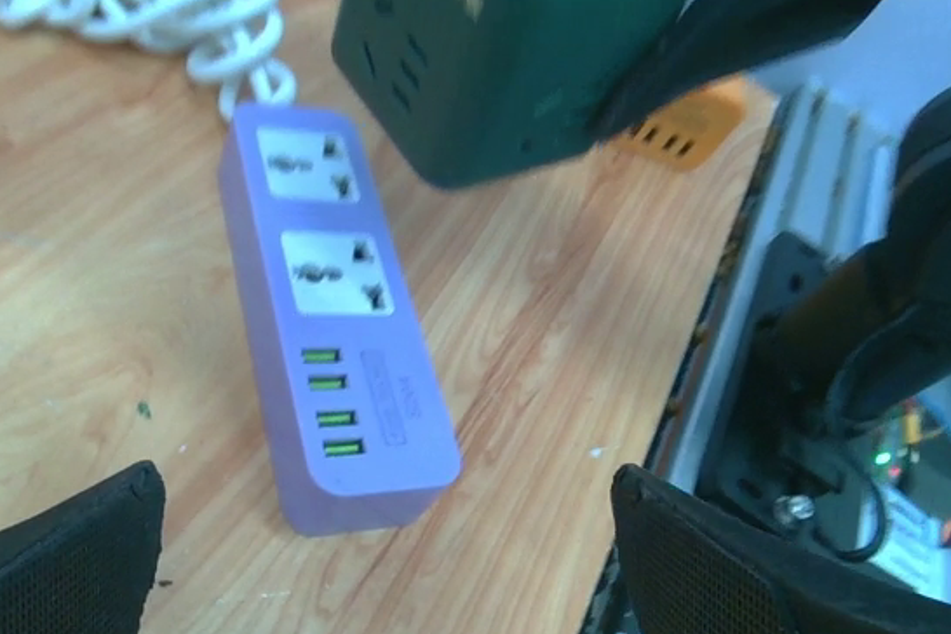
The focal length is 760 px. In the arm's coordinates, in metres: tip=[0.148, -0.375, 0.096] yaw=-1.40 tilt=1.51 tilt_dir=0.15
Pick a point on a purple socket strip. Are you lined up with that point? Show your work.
Purple socket strip: at (335, 326)
Spot straight below the gripper: (288, 617)
Gap right in the picture ≈ -0.001 m
Gap up in the picture ≈ 0.081 m
Picture right, in the arm's axes = (cos(yaw), sin(yaw)) = (cos(-1.40), sin(-1.40)) = (0.170, -0.985)
Picture up, in the arm's axes = (-sin(yaw), cos(yaw)) = (0.985, 0.170)
Move = gap right · picture right + gap up · picture up = -0.001 · (0.170, -0.985) + 0.081 · (0.985, 0.170) = (0.080, 0.015) m
New position = tip + move = (0.148, -0.375) + (0.080, 0.015) = (0.228, -0.360) m
Length of the move = √(0.080² + 0.015²) = 0.081 m
Lined up (within 0.02 m)? 0.081 ≥ 0.02, so no
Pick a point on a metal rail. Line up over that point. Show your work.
Metal rail: at (728, 323)
Spot straight below the gripper: (288, 617)
Gap right in the picture ≈ 0.196 m
Gap up in the picture ≈ 0.164 m
Picture right, in the arm's axes = (cos(yaw), sin(yaw)) = (cos(-1.40), sin(-1.40)) = (0.170, -0.985)
Picture up, in the arm's axes = (-sin(yaw), cos(yaw)) = (0.985, 0.170)
Move = gap right · picture right + gap up · picture up = 0.196 · (0.170, -0.985) + 0.164 · (0.985, 0.170) = (0.195, -0.165) m
New position = tip + move = (0.148, -0.375) + (0.195, -0.165) = (0.343, -0.540) m
Length of the move = √(0.195² + (-0.165)²) = 0.255 m
Lined up before the move (within 0.02 m)? 0.255 ≥ 0.02, so no
